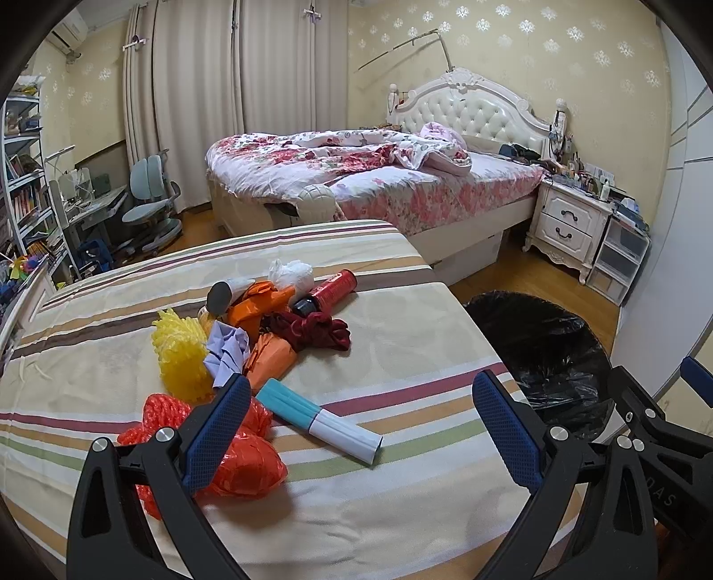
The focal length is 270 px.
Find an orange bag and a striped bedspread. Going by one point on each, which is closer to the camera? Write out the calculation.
Orange bag: at (271, 359), depth: about 19.7 cm
Striped bedspread: at (436, 504), depth: about 12.4 cm
Compare the depths: 12.4 < 19.7
Answer: striped bedspread
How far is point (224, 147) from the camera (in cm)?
144.7
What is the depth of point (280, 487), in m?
0.132
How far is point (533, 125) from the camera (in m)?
1.453
